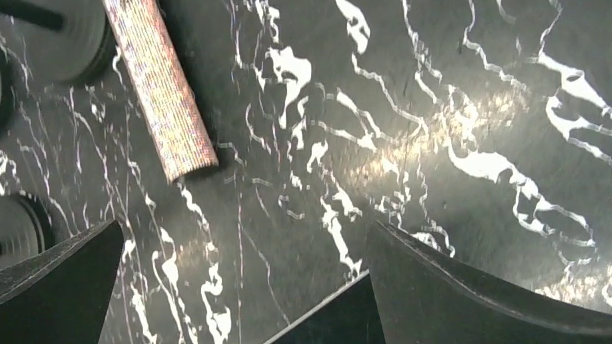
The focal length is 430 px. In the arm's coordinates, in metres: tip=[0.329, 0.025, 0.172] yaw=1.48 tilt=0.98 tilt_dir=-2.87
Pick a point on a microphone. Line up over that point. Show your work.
Microphone: at (180, 139)
Spot straight below the gripper: (357, 209)
Error right in the image ≈ -0.119 m
Error up in the image ≈ 0.049 m
Image right, in the arm's axes = (cos(yaw), sin(yaw)) = (cos(1.48), sin(1.48)) = (0.091, 0.996)
Image up, in the arm's axes = (-sin(yaw), cos(yaw)) = (-0.996, 0.091)
Move = error right * image right + error up * image up = -0.119 * (0.091, 0.996) + 0.049 * (-0.996, 0.091) = (-0.060, -0.114) m
Goal = tip + move = (0.329, 0.025) + (-0.060, -0.114) = (0.269, -0.089) m
Length of the move = sqrt((-0.060)^2 + (-0.114)^2) = 0.129 m
Already lined up (within 0.02 m)? 0.129 >= 0.02, so no
